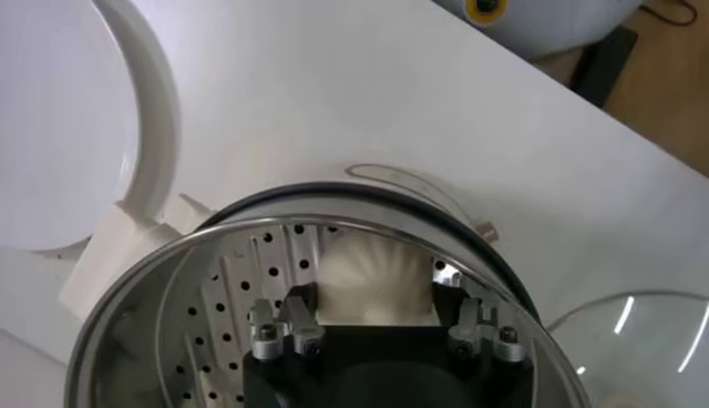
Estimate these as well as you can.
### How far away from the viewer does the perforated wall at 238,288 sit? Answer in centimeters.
26.1

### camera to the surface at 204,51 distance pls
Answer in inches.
13.9

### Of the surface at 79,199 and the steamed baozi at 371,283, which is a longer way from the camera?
surface at 79,199

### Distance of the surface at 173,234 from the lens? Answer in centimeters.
21.4

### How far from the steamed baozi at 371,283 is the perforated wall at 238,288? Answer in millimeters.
118

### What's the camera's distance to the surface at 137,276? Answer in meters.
0.184

